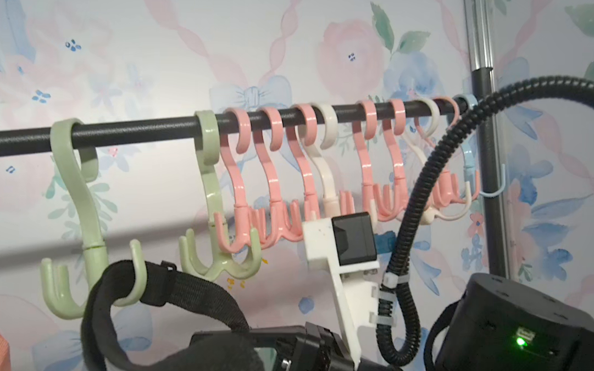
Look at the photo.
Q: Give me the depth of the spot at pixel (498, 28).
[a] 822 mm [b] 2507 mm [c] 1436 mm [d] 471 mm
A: [a]
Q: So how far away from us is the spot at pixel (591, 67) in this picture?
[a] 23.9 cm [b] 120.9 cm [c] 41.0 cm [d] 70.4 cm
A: [d]
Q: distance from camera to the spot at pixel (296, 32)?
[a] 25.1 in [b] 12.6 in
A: [a]
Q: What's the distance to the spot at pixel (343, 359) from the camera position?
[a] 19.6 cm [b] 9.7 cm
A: [a]
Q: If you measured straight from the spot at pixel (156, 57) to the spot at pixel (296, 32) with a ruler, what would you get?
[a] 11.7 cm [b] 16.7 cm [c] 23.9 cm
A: [c]
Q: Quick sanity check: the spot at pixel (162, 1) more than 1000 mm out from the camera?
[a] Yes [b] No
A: [b]
